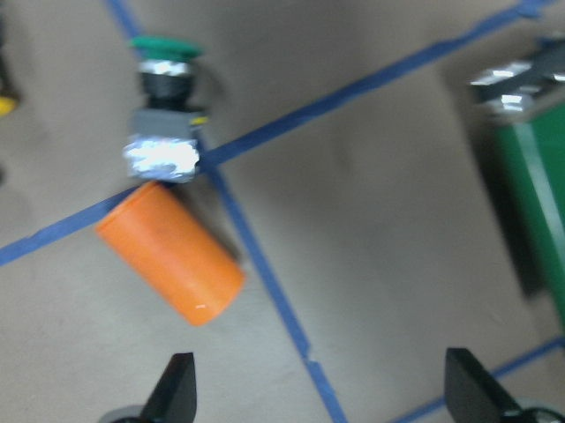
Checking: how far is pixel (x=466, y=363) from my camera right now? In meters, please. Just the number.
0.130
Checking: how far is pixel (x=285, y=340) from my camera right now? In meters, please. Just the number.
0.291
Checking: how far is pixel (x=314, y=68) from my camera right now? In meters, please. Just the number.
0.259
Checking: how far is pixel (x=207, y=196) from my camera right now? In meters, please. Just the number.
0.267
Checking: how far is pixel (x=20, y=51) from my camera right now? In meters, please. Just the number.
0.237
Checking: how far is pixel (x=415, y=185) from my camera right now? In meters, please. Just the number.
0.281
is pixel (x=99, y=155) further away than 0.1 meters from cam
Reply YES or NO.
YES
